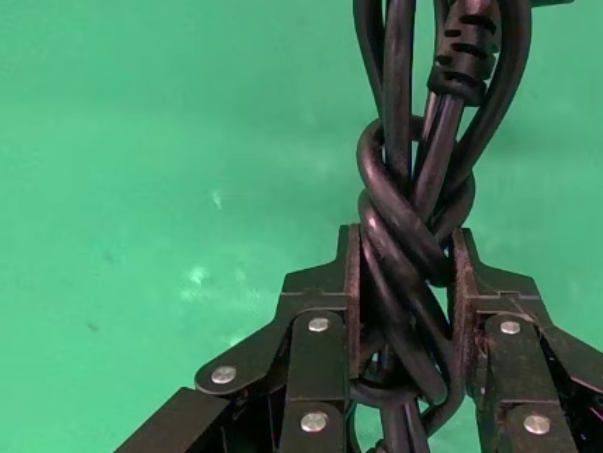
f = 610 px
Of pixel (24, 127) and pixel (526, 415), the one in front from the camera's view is pixel (526, 415).
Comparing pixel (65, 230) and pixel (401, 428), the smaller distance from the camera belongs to pixel (401, 428).
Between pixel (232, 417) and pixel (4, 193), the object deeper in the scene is pixel (4, 193).
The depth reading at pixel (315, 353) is 11 centimetres.
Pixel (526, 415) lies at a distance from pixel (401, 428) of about 6 centimetres.
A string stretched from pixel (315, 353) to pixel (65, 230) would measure 17 centimetres.
